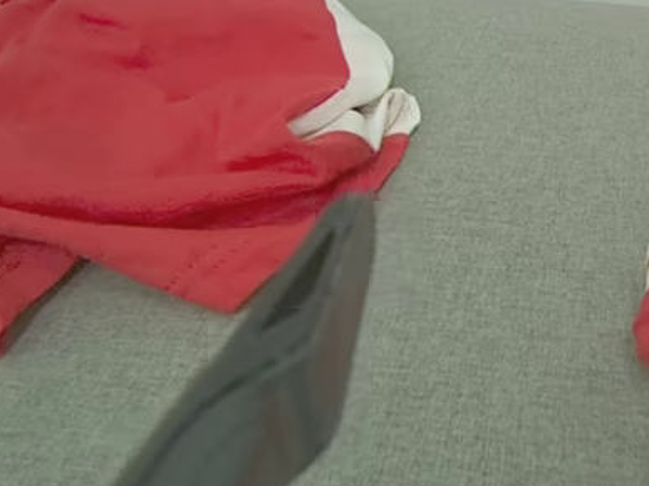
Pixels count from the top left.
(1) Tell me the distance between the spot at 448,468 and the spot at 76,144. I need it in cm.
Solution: 17.7 cm
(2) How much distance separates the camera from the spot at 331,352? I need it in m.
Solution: 0.093 m
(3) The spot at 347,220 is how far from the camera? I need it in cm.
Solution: 10.3 cm
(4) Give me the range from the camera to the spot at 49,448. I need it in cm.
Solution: 24.1 cm
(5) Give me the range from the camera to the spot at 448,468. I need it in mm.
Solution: 210 mm
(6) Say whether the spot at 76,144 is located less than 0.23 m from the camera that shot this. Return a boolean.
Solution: false
